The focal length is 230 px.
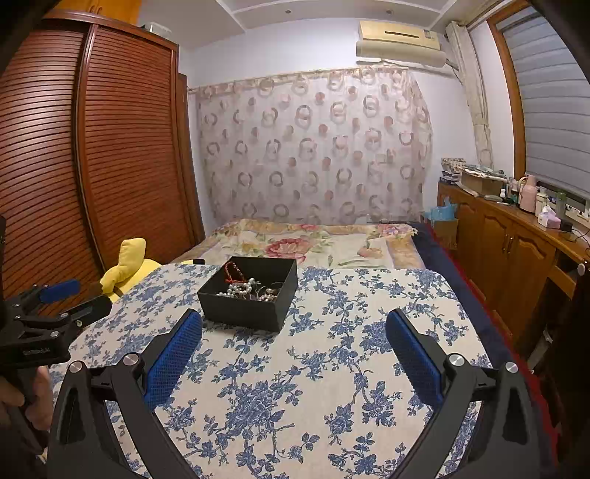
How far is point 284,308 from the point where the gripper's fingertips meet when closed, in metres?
0.215

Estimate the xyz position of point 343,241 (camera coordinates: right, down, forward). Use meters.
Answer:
(0.287, -0.043, 1.304)

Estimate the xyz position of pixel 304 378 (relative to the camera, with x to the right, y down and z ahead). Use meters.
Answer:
(0.013, 0.154, 0.238)

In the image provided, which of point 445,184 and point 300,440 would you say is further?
point 445,184

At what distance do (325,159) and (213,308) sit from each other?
6.465ft

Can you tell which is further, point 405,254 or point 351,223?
point 351,223

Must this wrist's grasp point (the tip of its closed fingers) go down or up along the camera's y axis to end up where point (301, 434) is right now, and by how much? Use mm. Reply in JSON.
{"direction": "down", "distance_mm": 148}

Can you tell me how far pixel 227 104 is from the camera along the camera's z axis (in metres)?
1.899

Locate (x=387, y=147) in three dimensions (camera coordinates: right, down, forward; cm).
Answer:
(87.2, -93.9, 184.5)

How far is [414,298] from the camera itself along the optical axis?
1.140ft

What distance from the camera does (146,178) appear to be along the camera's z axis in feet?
3.222

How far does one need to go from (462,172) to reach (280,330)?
1917 millimetres

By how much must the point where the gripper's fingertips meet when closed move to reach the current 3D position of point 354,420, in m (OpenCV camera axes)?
(0.061, 0.140, 0.049)

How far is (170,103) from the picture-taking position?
41.21 inches

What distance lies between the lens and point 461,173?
1.500 metres

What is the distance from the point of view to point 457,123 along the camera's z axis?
157.6 cm

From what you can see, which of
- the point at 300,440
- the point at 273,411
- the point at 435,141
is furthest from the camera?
the point at 435,141

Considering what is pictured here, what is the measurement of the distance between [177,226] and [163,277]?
2.990 ft

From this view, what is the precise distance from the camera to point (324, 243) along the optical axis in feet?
4.271

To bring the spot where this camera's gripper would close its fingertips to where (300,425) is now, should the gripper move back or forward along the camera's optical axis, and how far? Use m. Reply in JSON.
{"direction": "forward", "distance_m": 0.051}

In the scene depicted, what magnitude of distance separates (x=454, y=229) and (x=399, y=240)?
0.786 metres

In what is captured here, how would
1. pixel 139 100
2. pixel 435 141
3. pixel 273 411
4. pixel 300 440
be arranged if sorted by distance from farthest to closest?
pixel 435 141, pixel 139 100, pixel 273 411, pixel 300 440

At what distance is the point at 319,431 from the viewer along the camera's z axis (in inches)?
6.75

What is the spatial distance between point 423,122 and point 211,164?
2.187 m

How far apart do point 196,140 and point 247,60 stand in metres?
1.024

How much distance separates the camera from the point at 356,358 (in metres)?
0.257

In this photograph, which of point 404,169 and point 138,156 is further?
point 404,169
